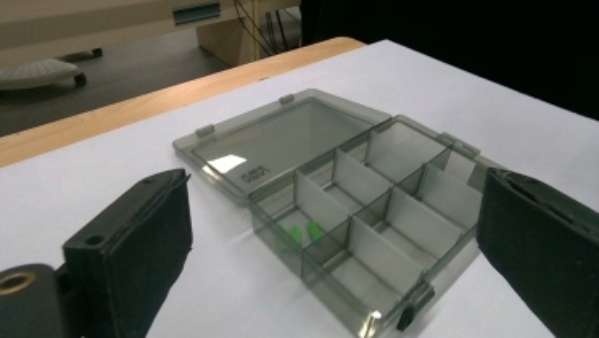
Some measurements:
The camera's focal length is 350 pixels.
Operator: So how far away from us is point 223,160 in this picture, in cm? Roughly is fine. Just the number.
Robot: 35
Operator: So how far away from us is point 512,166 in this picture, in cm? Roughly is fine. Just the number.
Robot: 37
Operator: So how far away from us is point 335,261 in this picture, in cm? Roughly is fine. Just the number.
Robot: 27
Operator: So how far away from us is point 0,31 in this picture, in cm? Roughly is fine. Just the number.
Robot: 104
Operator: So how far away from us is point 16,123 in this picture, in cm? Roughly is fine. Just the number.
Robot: 141
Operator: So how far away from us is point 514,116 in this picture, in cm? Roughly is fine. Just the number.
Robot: 45
